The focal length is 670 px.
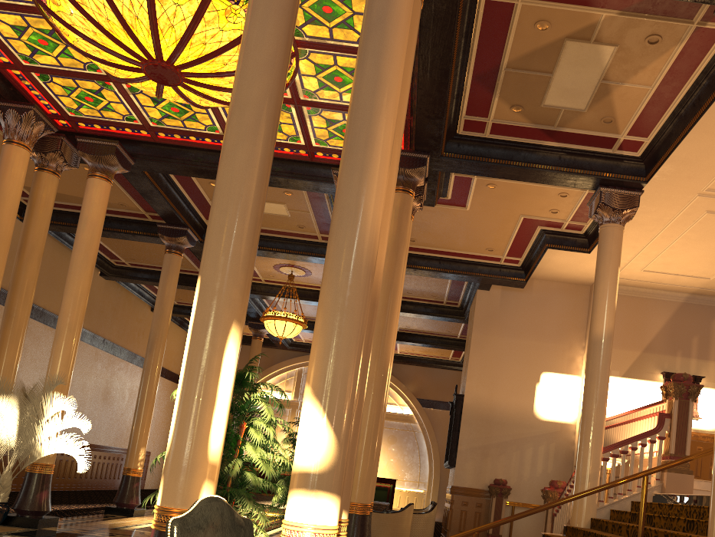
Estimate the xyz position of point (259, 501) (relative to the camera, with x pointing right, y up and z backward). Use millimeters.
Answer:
(-3170, -7554, -21241)

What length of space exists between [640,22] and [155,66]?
5.32m

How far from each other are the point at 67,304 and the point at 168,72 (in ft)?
13.4

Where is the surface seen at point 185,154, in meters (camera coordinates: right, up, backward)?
(-2.77, 1.77, -11.63)

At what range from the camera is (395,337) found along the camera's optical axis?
400 inches

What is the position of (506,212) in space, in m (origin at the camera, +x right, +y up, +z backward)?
(2.64, 0.99, -12.04)

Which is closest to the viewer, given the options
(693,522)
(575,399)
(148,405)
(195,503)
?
(195,503)

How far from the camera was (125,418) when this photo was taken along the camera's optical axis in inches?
847

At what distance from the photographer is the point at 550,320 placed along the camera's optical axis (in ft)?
49.8

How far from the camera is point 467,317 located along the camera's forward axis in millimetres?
18017

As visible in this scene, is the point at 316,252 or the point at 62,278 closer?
the point at 316,252

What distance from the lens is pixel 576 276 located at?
14.9 metres

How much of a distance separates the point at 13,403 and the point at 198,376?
6.65m

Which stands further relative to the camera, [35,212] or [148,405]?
[148,405]

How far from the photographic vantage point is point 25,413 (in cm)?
968

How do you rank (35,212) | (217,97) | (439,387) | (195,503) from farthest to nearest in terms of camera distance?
(439,387) → (35,212) → (217,97) → (195,503)

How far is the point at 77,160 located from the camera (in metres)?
11.7

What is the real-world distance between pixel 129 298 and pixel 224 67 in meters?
14.3

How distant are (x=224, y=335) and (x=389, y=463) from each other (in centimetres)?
2185

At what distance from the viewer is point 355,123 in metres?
4.86

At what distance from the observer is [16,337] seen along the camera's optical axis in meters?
10.5

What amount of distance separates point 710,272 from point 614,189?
17.1 ft

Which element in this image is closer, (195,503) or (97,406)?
(195,503)
